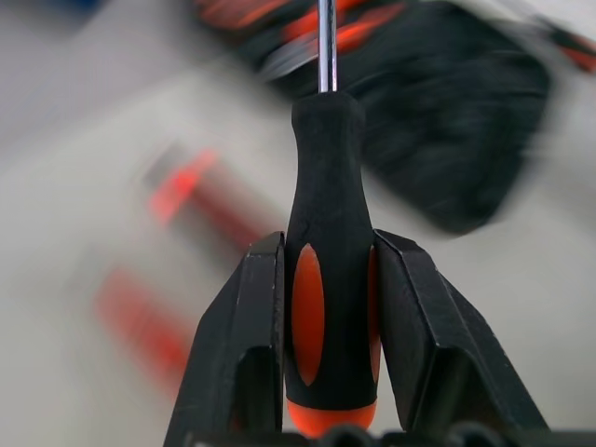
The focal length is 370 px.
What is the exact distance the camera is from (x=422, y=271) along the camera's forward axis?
71mm

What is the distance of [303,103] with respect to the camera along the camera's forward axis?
0.095 metres

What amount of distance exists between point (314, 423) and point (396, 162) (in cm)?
19.5

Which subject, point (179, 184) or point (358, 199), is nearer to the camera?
point (358, 199)

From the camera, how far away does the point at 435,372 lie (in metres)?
0.060

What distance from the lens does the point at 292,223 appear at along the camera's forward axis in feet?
0.291

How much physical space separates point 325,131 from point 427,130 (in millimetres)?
201

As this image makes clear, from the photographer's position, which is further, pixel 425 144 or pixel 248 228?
pixel 425 144

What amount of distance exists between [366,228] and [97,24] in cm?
25.0

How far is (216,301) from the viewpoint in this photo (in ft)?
0.224

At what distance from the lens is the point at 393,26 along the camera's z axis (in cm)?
29.2

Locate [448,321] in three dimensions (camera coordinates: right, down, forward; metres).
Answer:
(0.025, 0.016, 0.061)

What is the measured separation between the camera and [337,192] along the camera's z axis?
0.282ft

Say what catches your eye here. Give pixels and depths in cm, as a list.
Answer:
- screwdriver [331,270]: 8.1 cm

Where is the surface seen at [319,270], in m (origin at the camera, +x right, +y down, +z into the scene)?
(0.005, 0.010, 0.081)

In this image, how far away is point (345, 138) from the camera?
0.296 feet

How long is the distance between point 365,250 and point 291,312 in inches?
0.87

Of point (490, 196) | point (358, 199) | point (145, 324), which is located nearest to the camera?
point (358, 199)
